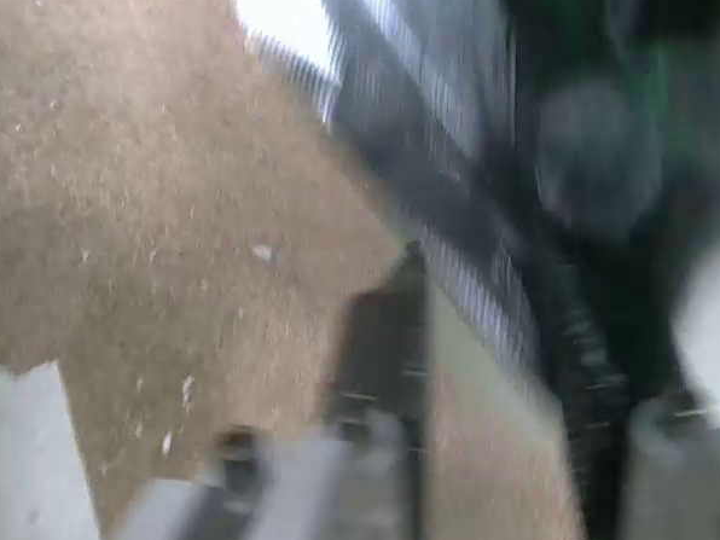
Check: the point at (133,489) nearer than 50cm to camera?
Yes
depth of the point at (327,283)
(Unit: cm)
Roughly 45.5cm
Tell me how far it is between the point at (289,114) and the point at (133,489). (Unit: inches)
Roughly 10.3in
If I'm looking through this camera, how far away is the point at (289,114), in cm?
Roughly 51.7cm
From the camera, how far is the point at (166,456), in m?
Roughly 0.374m
